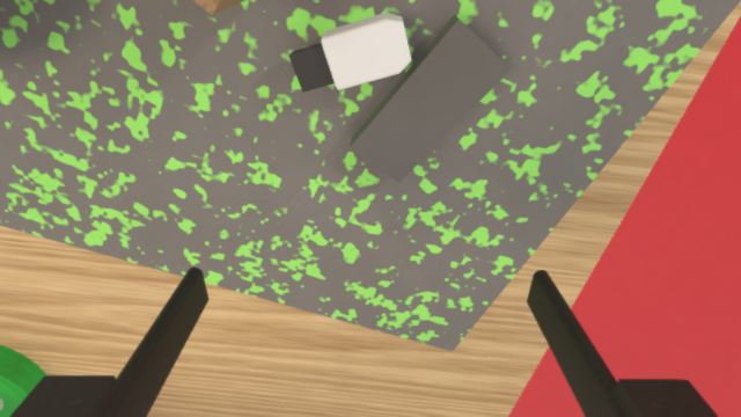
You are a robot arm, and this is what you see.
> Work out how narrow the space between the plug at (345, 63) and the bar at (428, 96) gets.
~0.5 centimetres
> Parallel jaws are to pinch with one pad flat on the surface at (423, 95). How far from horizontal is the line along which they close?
~90°
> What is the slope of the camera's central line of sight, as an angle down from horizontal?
~56°
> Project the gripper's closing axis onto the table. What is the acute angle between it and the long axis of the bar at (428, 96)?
~52°
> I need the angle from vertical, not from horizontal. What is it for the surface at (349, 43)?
~90°
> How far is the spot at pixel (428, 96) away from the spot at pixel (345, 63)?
~4.0 centimetres
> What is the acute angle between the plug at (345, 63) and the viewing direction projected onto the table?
~71°
